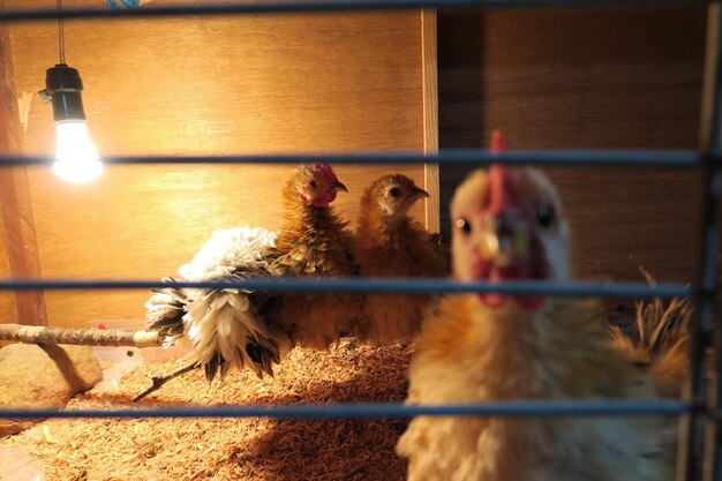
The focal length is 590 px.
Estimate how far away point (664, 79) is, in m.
0.83
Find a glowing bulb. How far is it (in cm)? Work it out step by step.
Pixel: (75, 153)
Edges: (67, 120), (83, 182)
Apparent size = √((83 - 67)² + (182 - 120)²) = 64 px
True size ≈ 8.0 cm
Distance = focal length · true size / apparent size = 590 · 8.0 / 64 = 73.8 cm
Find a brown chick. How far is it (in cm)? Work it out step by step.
Pixel: (262, 314)
Edges: (188, 358), (345, 189)
Apparent size = √((345 - 188)² + (358 - 189)²) = 231 px
True size ≈ 28.4 cm
Distance = focal length · true size / apparent size = 590 · 28.4 / 231 = 72.5 cm
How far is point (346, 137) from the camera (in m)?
0.85
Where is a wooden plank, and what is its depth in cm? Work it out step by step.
Pixel: (430, 115)
Edges: (428, 9), (433, 231)
Apparent size = √((433 - 428)² + (231 - 9)²) = 222 px
True size ≈ 30.7 cm
Distance = focal length · true size / apparent size = 590 · 30.7 / 222 = 81.6 cm
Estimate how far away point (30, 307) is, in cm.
89.3
